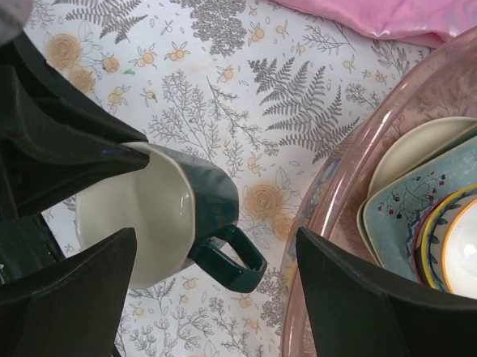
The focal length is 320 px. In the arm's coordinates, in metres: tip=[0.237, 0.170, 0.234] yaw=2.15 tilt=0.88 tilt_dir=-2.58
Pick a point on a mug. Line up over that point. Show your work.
Mug: at (179, 202)
Where the gripper would land: (214, 227)
Gap right in the image ~ -0.020 m
Gap up in the image ~ 0.014 m
Image right, in the arm's axes = (cos(yaw), sin(yaw)) = (cos(2.15), sin(2.15)) = (-0.547, 0.837)
Image up, in the arm's axes = (-sin(yaw), cos(yaw)) = (-0.837, -0.547)
Move = gap right * image right + gap up * image up = -0.020 * (-0.547, 0.837) + 0.014 * (-0.837, -0.547) = (-0.001, -0.024) m
Target = tip + move = (0.237, 0.170) + (-0.001, -0.024) = (0.236, 0.146) m
Length of the move = sqrt((-0.001)**2 + (-0.024)**2) = 0.024 m
Lined up before the move (within 0.02 m)? 0.024 >= 0.02, so no
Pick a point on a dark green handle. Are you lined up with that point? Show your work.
Dark green handle: at (235, 277)
Where the gripper would land: (214, 227)
Gap right in the image ~ 0.012 m
Gap up in the image ~ -0.026 m
Image right, in the arm's axes = (cos(yaw), sin(yaw)) = (cos(2.15), sin(2.15)) = (-0.547, 0.837)
Image up, in the arm's axes = (-sin(yaw), cos(yaw)) = (-0.837, -0.547)
Move = gap right * image right + gap up * image up = 0.012 * (-0.547, 0.837) + (-0.026) * (-0.837, -0.547) = (0.015, 0.024) m
Target = tip + move = (0.237, 0.170) + (0.015, 0.024) = (0.252, 0.194) m
Length of the move = sqrt(0.015**2 + 0.024**2) = 0.028 m
Lined up (within 0.02 m)? 0.028 >= 0.02, so no
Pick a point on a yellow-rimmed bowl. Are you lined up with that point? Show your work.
Yellow-rimmed bowl: at (431, 265)
Where the gripper would land: (214, 227)
Gap right in the image ~ 0.173 m
Gap up in the image ~ -0.035 m
Image right, in the arm's axes = (cos(yaw), sin(yaw)) = (cos(2.15), sin(2.15)) = (-0.547, 0.837)
Image up, in the arm's axes = (-sin(yaw), cos(yaw)) = (-0.837, -0.547)
Move = gap right * image right + gap up * image up = 0.173 * (-0.547, 0.837) + (-0.035) * (-0.837, -0.547) = (-0.065, 0.164) m
Target = tip + move = (0.237, 0.170) + (-0.065, 0.164) = (0.172, 0.334) m
Length of the move = sqrt((-0.065)**2 + 0.164**2) = 0.176 m
Lined up (within 0.02 m)? 0.176 >= 0.02, so no
